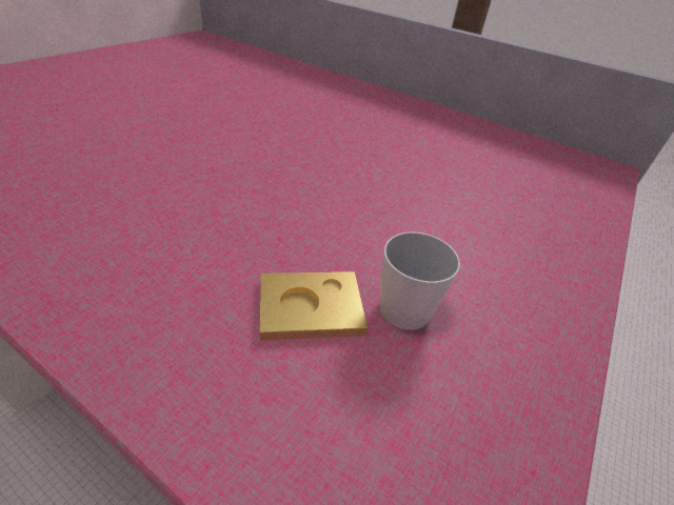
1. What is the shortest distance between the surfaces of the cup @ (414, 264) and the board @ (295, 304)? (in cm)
around 2 centimetres
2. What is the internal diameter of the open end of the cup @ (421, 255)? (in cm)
around 6 centimetres
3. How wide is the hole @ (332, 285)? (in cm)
around 2 centimetres
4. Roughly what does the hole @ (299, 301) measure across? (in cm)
around 4 centimetres
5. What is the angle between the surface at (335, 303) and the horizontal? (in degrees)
around 0°
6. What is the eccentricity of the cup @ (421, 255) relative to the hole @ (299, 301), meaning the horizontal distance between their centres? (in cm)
around 10 centimetres
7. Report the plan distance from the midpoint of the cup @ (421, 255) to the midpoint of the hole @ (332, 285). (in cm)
around 7 centimetres
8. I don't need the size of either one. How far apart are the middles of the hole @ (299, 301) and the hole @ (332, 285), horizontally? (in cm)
around 4 centimetres
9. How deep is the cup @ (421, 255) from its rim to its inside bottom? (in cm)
around 7 centimetres
